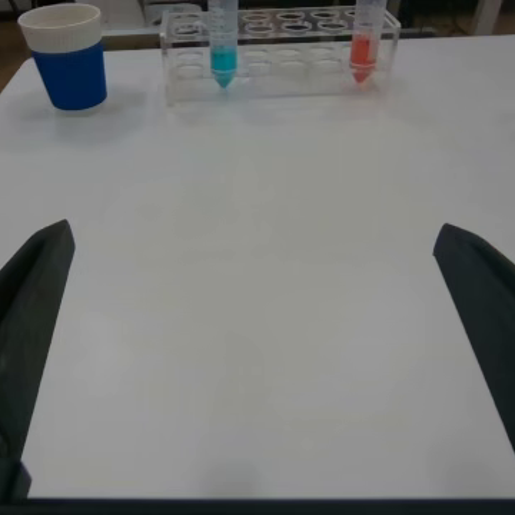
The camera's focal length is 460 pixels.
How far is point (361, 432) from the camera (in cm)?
23.2
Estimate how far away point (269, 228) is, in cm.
34.7
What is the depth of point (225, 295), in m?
0.300
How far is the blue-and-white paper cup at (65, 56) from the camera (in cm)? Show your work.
Physical span ≈ 6.4 cm
Endpoints: (34, 59), (101, 54)
Span in the image = sqrt((101 - 34)^2 + (59 - 54)^2) = 67 px
Depth = focal length * physical span / span in the image = 460 * 6.4 / 67 = 43.9 cm
